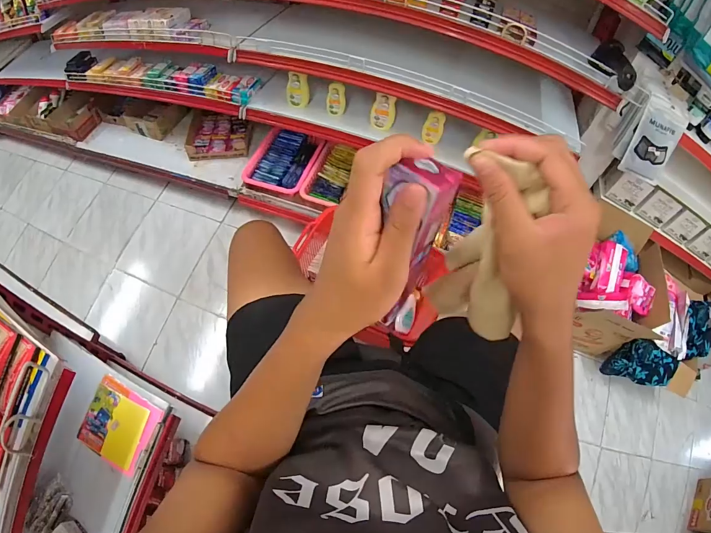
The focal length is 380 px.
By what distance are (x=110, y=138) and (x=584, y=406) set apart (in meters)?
2.07

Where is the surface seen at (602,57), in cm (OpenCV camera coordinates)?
(50.6, -43.9, 57.1)

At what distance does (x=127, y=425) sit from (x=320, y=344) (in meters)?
0.50

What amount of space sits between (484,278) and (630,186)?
105.0 cm

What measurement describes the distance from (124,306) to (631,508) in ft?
6.22

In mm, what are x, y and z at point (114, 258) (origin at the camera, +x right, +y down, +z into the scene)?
(-839, -41, 1137)

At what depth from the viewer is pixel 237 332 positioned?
0.60 m

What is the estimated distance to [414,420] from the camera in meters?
0.39

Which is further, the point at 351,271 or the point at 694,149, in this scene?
the point at 694,149

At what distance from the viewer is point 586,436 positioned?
3.384ft

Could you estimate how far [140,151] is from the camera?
1213 millimetres

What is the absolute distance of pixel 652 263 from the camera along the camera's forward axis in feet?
3.19

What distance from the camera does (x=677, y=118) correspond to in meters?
0.61

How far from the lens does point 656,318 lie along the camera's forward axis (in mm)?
894

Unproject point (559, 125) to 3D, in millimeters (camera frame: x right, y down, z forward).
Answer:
(485, -343, 767)

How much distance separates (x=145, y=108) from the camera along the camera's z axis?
1.25m

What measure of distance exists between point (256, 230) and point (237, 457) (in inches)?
17.79

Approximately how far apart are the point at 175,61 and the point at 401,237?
3.906 ft

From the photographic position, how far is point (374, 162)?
212mm
